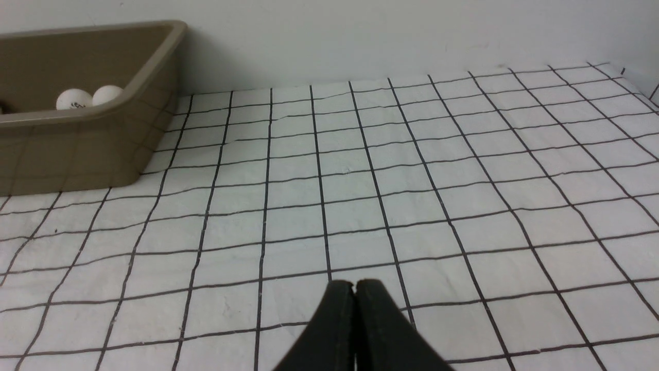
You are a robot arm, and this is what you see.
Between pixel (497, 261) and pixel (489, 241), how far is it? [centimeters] Approximately 1.9 centimetres.
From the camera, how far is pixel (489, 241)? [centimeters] Approximately 33.6 centimetres.
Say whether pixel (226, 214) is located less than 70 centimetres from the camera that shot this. Yep.
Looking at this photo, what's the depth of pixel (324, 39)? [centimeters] Approximately 54.5 centimetres.
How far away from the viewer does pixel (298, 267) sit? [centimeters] Approximately 33.0 centimetres.
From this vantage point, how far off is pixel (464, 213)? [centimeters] Approximately 36.3 centimetres.
